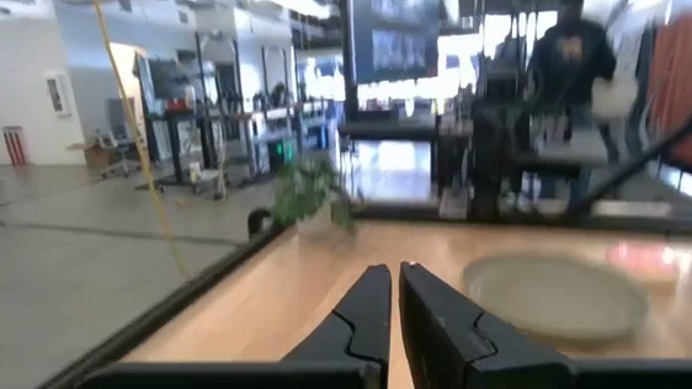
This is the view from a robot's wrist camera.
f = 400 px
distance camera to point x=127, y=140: 485 cm.
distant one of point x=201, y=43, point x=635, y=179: Point x=201, y=43.
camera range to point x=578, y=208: 70 cm.
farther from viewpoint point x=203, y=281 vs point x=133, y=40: Point x=133, y=40.
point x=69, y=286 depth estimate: 226 cm.
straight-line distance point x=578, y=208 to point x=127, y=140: 520 cm.
